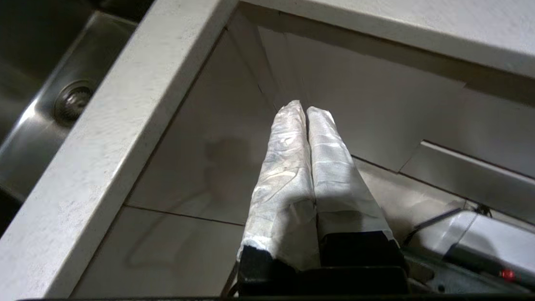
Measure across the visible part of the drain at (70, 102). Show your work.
Physical size ≈ 11.3 cm
Endpoints: (59, 122), (84, 81)
Size in the image = √((84 - 59)² + (122 - 81)²) = 48 px
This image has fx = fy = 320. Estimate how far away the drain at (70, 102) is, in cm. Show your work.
Distance = focal length × physical size / size in the image = 320 × 11.3 / 48 = 75.3 cm
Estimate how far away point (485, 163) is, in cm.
62.5
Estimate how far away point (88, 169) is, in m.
0.392
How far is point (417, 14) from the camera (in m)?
0.378
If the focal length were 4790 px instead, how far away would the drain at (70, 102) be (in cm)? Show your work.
Distance = focal length × physical size / size in the image = 4790 × 11.3 / 48 = 1127.6 cm
